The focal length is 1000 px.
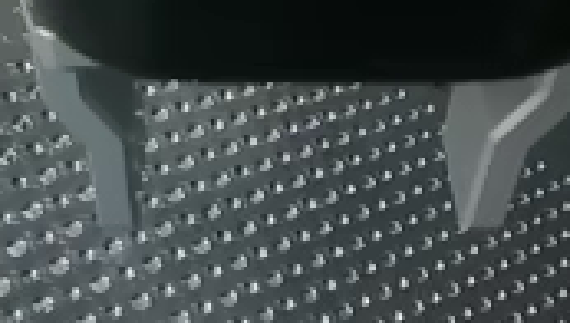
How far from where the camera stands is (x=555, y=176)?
616 mm

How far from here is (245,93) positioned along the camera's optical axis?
531 millimetres

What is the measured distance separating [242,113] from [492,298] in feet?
0.550

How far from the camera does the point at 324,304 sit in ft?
1.614

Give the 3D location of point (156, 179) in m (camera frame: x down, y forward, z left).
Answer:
(0.009, 0.479, 0.062)

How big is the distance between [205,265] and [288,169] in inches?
3.05

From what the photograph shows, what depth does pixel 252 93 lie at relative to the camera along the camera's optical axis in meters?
0.532

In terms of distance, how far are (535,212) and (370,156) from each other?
0.111m

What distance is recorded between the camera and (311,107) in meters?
0.548

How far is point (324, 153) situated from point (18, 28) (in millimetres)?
172

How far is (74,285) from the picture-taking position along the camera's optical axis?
43.3 cm

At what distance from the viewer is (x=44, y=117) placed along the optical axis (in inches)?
18.36

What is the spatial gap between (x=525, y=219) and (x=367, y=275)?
0.123 meters

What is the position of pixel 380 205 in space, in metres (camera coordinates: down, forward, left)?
(0.024, 0.542, -0.051)

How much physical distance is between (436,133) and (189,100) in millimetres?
155

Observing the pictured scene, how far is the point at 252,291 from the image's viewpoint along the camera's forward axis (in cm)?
47.9

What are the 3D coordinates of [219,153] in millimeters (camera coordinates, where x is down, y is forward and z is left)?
(-4, 504, 33)

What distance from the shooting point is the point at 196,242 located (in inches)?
18.68
